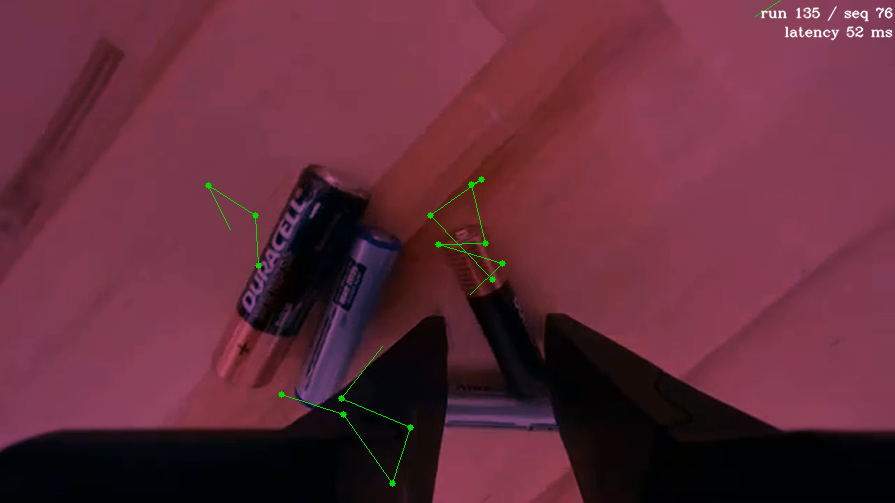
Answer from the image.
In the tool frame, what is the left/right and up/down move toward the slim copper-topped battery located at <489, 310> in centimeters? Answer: You'd go 0.2 centimeters to the left and 1.2 centimeters up.
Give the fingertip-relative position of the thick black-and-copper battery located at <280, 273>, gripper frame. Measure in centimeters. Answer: 4.2 centimeters to the left, 2.3 centimeters up and 1.7 centimeters back, relative to the hand.
